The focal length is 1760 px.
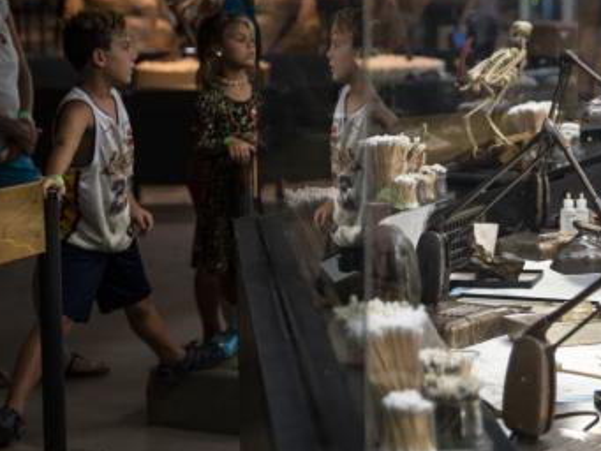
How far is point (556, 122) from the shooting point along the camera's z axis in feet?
17.2

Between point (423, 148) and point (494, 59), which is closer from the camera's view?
point (423, 148)

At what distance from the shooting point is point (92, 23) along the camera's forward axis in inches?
215

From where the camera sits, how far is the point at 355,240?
2.76 m

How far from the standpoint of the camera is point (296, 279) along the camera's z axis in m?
3.65

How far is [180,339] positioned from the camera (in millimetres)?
7424

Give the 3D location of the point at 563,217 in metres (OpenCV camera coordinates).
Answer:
(0.77, -0.02, 5.14)

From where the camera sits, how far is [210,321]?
6.16 m

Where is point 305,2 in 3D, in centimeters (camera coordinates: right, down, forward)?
(1, -48, 379)

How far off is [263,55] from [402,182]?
2.32 m

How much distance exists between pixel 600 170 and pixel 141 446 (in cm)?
183

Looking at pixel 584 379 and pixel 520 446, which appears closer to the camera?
pixel 520 446

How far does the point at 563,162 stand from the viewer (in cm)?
512

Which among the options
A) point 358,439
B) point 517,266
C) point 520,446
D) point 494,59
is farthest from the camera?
point 494,59

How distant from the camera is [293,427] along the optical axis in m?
2.62

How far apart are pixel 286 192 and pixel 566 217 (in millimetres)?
1008

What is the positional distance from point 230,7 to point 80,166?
1125 mm

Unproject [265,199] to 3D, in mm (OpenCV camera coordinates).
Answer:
(-104, -75, 5187)

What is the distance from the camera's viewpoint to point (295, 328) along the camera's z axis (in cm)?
327

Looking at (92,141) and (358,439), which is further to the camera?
(92,141)

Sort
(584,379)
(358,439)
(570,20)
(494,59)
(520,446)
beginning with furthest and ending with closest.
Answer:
1. (570,20)
2. (494,59)
3. (584,379)
4. (520,446)
5. (358,439)

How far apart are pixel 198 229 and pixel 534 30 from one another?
162 cm

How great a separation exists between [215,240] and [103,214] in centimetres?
63
